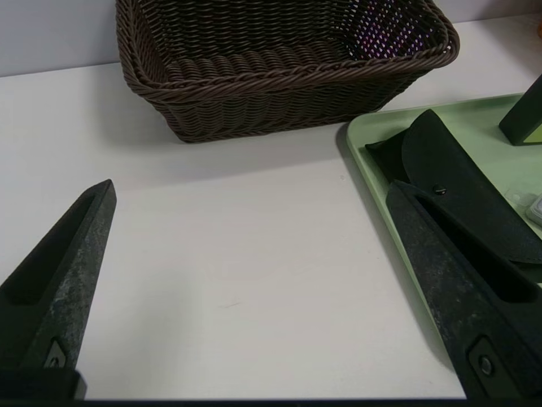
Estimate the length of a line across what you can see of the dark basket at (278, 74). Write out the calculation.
Physical size: about 26.7 cm
Edge pixels: (122, 71), (429, 71)
Apparent size = 429 - 122 = 307 px
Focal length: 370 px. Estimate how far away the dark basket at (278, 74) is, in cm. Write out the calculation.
Depth = focal length * physical size / apparent size = 370 * 26.7 / 307 = 32.2 cm
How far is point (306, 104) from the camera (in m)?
0.351
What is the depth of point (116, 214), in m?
0.341
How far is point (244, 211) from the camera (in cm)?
33.9
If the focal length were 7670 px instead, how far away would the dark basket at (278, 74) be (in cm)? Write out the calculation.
Depth = focal length * physical size / apparent size = 7670 * 26.7 / 307 = 667.1 cm
